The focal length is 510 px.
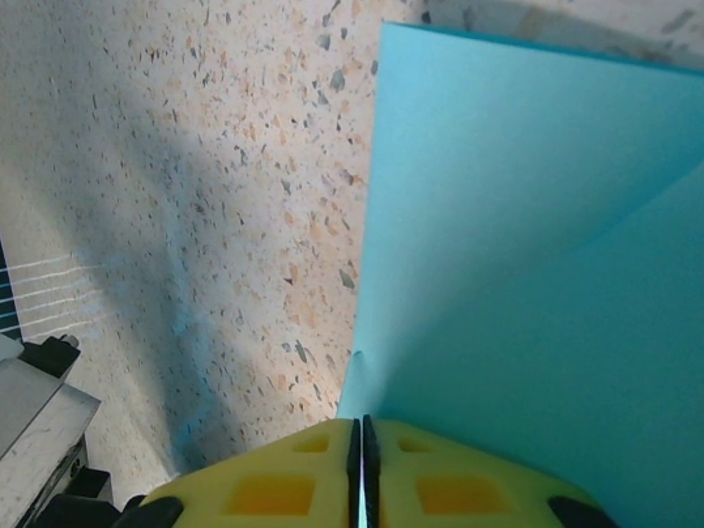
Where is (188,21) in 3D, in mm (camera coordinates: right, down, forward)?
(-39, -57, 120)

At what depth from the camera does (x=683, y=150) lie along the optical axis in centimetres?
4.8

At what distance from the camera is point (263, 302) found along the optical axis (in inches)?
4.83

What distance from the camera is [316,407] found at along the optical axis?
4.50 inches

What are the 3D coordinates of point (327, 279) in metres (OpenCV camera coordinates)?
(-0.005, 0.003, 0.100)

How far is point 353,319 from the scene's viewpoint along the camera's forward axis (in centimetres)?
9.7

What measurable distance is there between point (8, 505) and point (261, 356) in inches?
2.27

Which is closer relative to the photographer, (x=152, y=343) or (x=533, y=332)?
(x=533, y=332)

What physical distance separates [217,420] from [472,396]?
0.11 metres

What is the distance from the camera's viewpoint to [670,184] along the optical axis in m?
0.05

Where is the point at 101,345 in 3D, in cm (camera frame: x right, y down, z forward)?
(-13.3, 4.3, 27.2)

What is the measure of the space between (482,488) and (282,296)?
0.06 meters

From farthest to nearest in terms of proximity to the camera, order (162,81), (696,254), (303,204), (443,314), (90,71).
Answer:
(90,71) → (162,81) → (303,204) → (443,314) → (696,254)

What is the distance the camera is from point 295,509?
0.232ft

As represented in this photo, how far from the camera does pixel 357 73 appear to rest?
81 mm

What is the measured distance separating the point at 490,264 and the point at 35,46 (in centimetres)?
25.8

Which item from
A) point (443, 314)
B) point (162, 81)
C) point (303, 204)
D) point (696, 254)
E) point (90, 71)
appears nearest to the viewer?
point (696, 254)

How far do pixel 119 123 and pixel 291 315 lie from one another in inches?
4.17

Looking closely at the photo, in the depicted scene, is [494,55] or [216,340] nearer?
[494,55]

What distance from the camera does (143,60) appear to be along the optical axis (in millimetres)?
145

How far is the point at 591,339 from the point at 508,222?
0.02 meters

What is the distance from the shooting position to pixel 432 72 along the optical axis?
68 mm

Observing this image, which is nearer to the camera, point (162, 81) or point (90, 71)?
point (162, 81)
